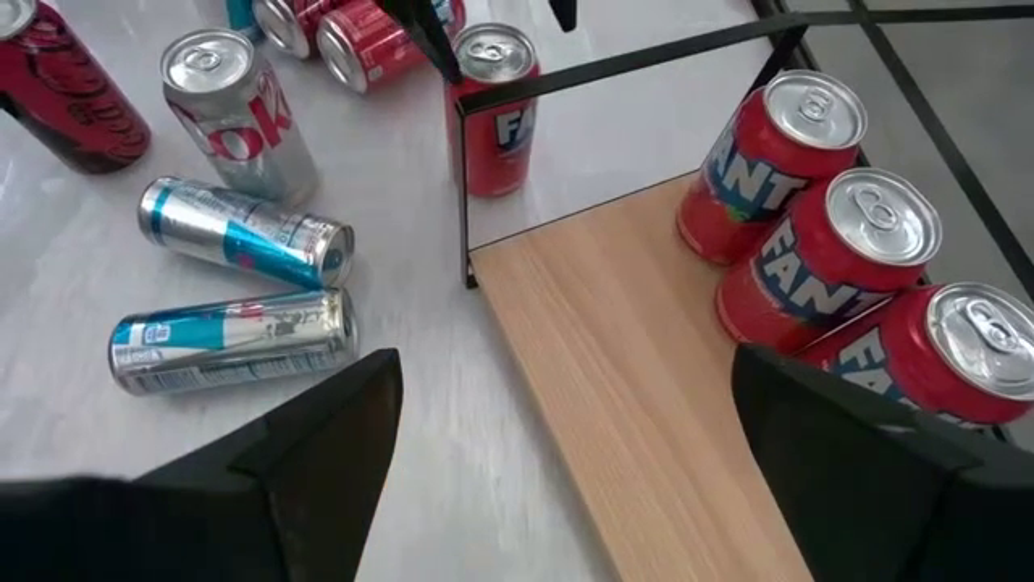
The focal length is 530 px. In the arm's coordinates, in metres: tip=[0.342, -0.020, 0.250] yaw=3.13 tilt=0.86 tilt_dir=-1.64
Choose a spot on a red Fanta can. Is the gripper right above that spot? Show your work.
Red Fanta can: pixel (939, 350)
Spot straight below the gripper: (506, 514)
Gap right in the picture ~ 0.173 m
Gap up in the picture ~ 0.047 m
Picture right, in the arm's axes = (cos(yaw), sin(yaw)) = (cos(3.13), sin(3.13)) = (-1.000, 0.012)
Picture up, in the arm's axes = (-sin(yaw), cos(yaw)) = (-0.012, -1.000)
Move = gap right * picture right + gap up * picture up = 0.173 * (-1.000, 0.012) + 0.047 * (-0.012, -1.000) = (-0.174, -0.045) m
Target = tip + move = (0.342, -0.020) + (-0.174, -0.045) = (0.168, -0.065) m
Length of the move = sqrt((-0.174)**2 + (-0.045)**2) = 0.180 m
Lined up (within 0.02 m)? 0.180 >= 0.02, so no
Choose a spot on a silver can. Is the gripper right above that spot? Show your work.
Silver can: pixel (223, 91)
Spot straight below the gripper: (506, 514)
Gap right in the picture ~ -0.172 m
Gap up in the picture ~ 0.213 m
Picture right, in the arm's axes = (cos(yaw), sin(yaw)) = (cos(3.13), sin(3.13)) = (-1.000, 0.012)
Picture up, in the arm's axes = (-sin(yaw), cos(yaw)) = (-0.012, -1.000)
Move = gap right * picture right + gap up * picture up = -0.172 * (-1.000, 0.012) + 0.213 * (-0.012, -1.000) = (0.169, -0.215) m
Target = tip + move = (0.342, -0.020) + (0.169, -0.215) = (0.511, -0.235) m
Length of the move = sqrt(0.169**2 + (-0.215)**2) = 0.273 m
Lined up (within 0.02 m)? 0.273 >= 0.02, so no
